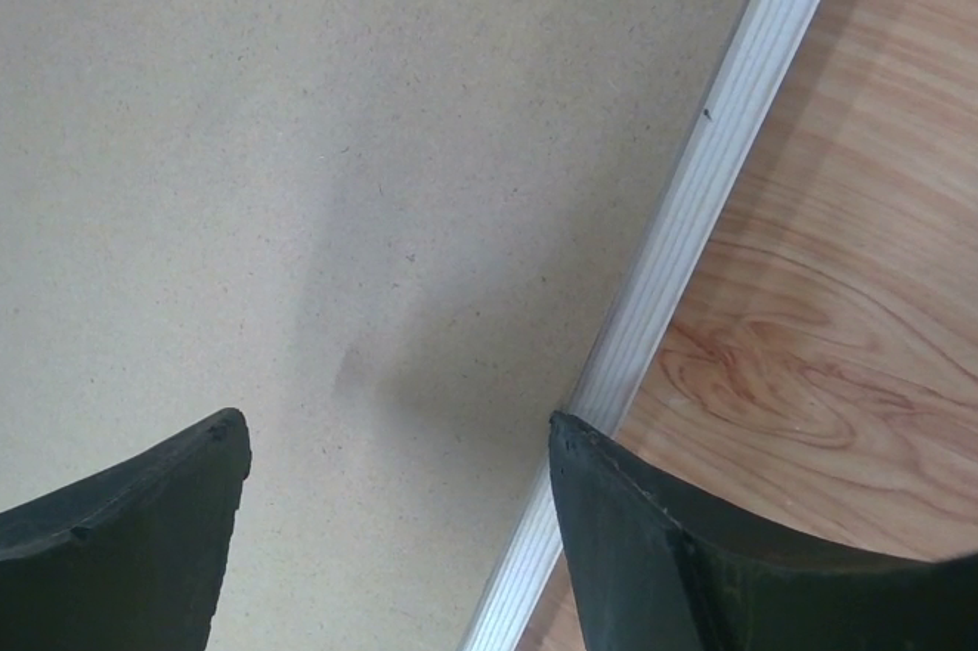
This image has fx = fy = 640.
Prompt: what sideways move puts the gripper in line with the white strip at (767, 36)?
(A) right: 2.8 inches
(B) left: 2.8 inches
Response: A

